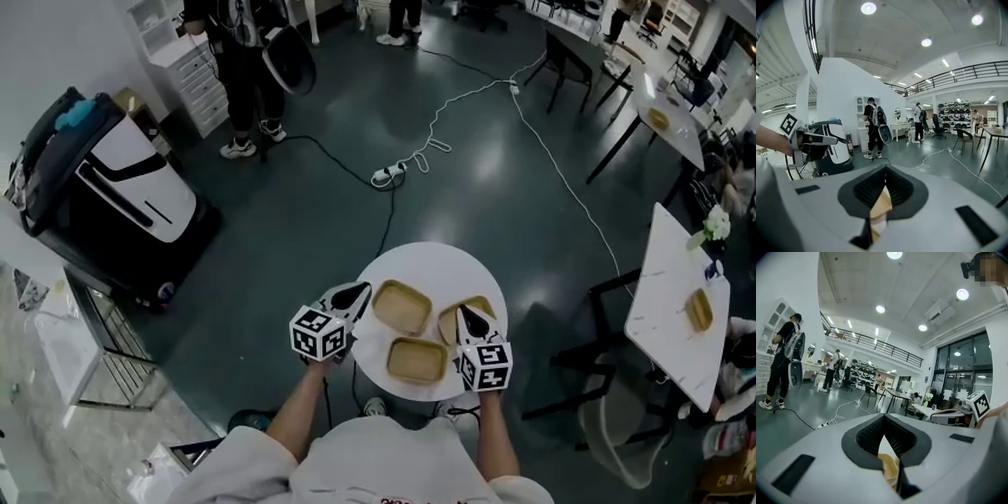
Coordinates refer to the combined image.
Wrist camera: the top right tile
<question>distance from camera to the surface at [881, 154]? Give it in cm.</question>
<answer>The depth is 202.3 cm.</answer>
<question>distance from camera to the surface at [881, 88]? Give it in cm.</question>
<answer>The depth is 299.9 cm.</answer>
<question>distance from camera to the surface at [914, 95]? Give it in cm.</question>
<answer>The depth is 485.8 cm.</answer>
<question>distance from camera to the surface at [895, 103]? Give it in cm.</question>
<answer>The depth is 337.5 cm.</answer>
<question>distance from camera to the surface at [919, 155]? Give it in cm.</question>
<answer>The depth is 173.7 cm.</answer>
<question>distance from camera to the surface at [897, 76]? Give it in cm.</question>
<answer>The depth is 625.3 cm.</answer>
